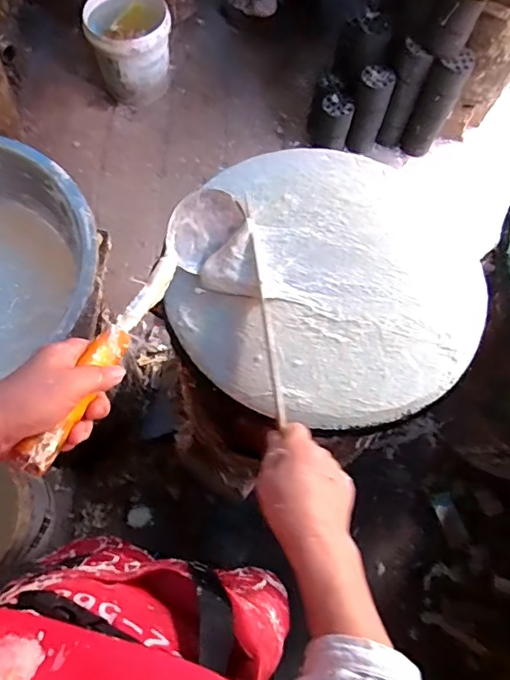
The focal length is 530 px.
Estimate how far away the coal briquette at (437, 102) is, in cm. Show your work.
Edges: (463, 48), (412, 156)
True span ≈ 36.6 cm
Span in the image = sqrt((463 - 412)^2 + (156 - 48)^2) = 119 px
Depth = focal length * true span / span in the image = 530 * 36.6 / 119 = 163.0 cm
